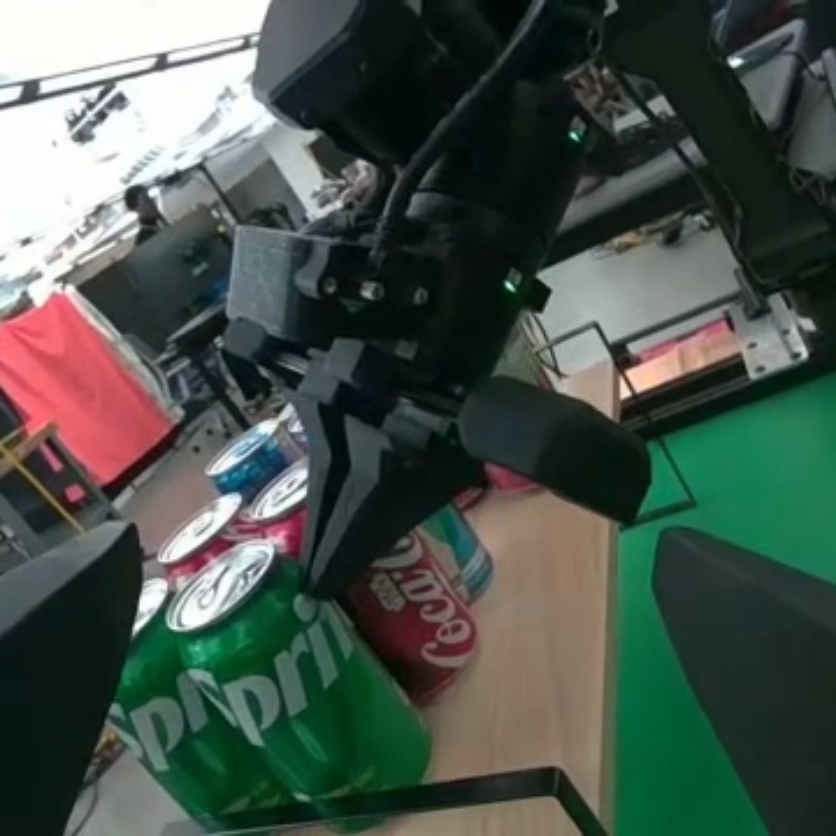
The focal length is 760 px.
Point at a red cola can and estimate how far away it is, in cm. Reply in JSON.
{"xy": [409, 611], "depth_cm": 34.9}
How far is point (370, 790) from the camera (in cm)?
28.4
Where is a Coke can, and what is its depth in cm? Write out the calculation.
Position in the image: (203, 535)
Endpoints: (163, 569), (243, 506)
Apparent span = √((243 − 163)² + (569 − 506)²) = 102 px
True span ≈ 5.0 cm
Depth = focal length × true span / apparent span = 760 × 5.0 / 102 = 37.3 cm
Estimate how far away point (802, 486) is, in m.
0.558
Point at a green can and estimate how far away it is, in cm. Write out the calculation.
Position in the image: (286, 672)
Endpoints: (244, 735), (357, 635)
Apparent span = √((357 − 244)² + (735 − 635)²) = 151 px
True span ≈ 6.0 cm
Depth = focal length × true span / apparent span = 760 × 6.0 / 151 = 30.2 cm
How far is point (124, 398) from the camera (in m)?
5.425
